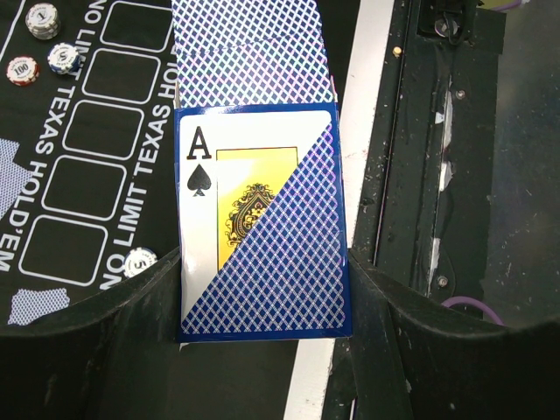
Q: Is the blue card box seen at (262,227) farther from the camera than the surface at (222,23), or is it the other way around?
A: The surface at (222,23)
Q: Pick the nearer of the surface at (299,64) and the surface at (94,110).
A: The surface at (299,64)
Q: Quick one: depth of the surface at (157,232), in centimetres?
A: 40.7 cm
